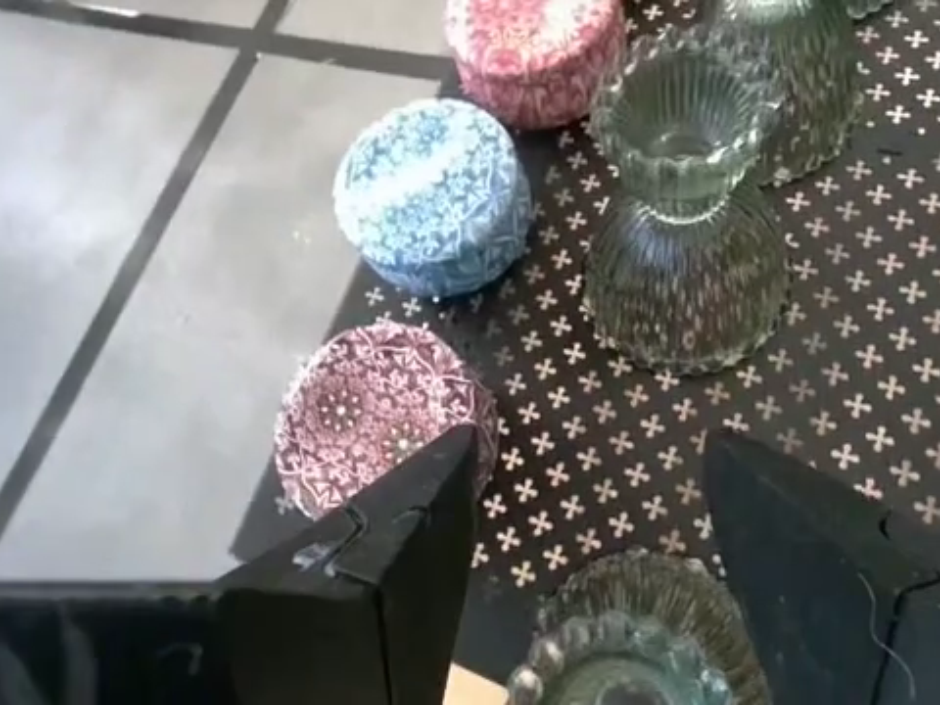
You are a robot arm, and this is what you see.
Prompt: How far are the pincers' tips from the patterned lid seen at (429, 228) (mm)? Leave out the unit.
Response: 156

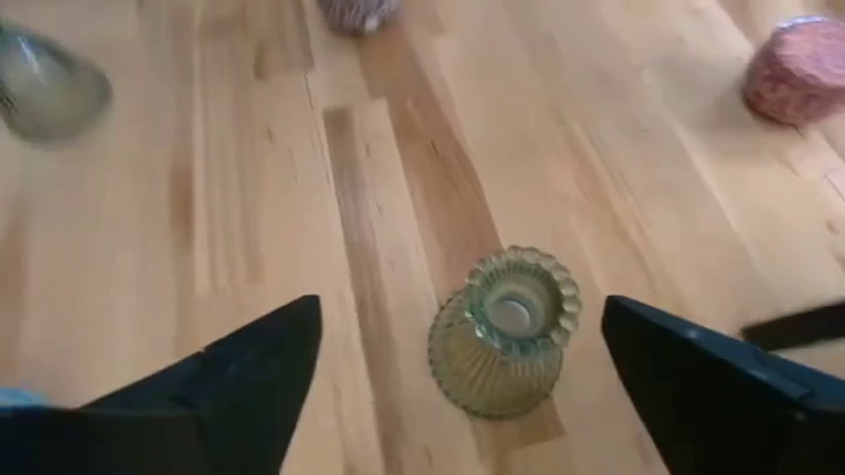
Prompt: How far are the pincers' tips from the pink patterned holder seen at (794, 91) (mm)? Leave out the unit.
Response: 264

